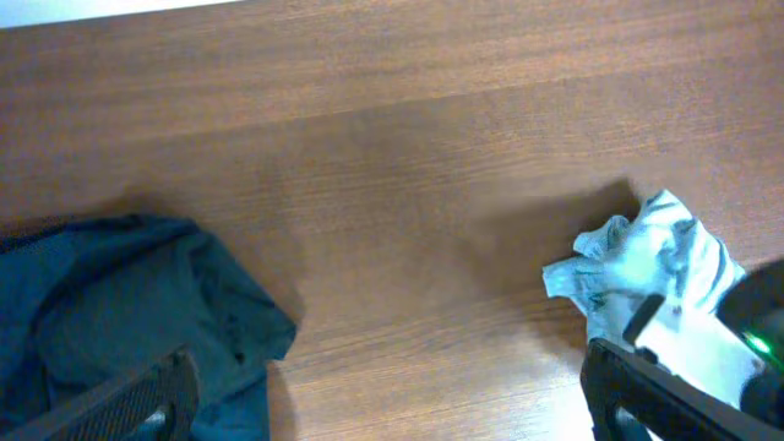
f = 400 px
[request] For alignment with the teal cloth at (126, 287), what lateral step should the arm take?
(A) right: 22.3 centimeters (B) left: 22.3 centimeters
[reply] (B)
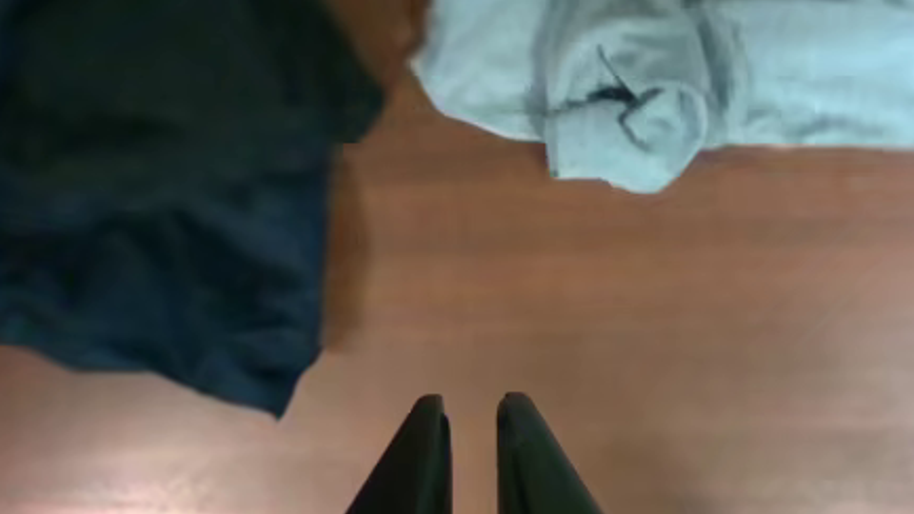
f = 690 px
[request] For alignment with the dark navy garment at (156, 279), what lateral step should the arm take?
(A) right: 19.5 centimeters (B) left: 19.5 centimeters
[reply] (B)
